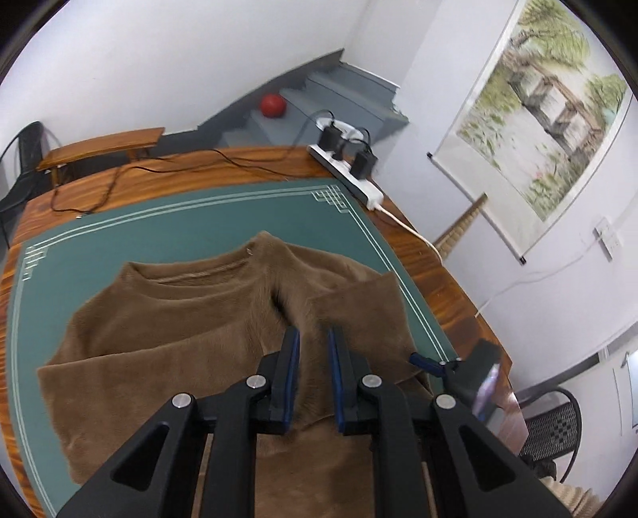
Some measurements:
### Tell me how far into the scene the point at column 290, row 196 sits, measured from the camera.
53.1 cm

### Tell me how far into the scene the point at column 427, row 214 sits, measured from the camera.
143.9 cm

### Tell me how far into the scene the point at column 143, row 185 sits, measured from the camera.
43.8 cm

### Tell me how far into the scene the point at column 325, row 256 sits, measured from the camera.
39.8 cm

